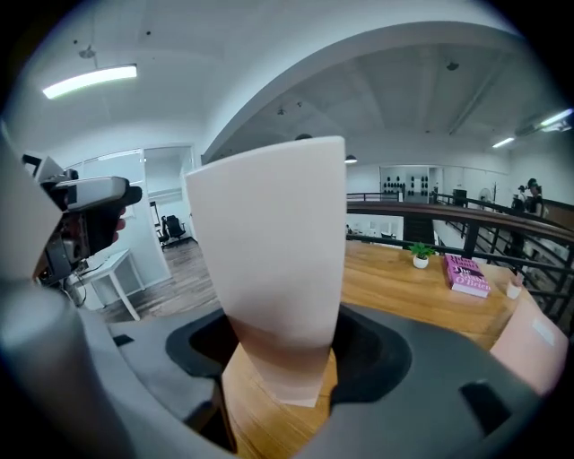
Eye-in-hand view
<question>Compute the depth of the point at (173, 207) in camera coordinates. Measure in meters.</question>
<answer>4.04 meters</answer>
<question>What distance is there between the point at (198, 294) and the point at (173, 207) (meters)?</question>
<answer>4.20 meters</answer>
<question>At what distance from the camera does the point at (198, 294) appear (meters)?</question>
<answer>1.58 meters</answer>
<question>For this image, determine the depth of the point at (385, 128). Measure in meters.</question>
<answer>3.62 meters</answer>
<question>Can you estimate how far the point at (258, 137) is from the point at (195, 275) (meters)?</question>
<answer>4.62 meters</answer>
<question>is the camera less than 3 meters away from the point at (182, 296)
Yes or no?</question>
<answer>Yes</answer>
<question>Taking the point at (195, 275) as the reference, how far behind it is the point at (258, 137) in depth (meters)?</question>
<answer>2.03 meters</answer>
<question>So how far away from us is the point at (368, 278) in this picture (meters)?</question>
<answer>0.43 meters</answer>
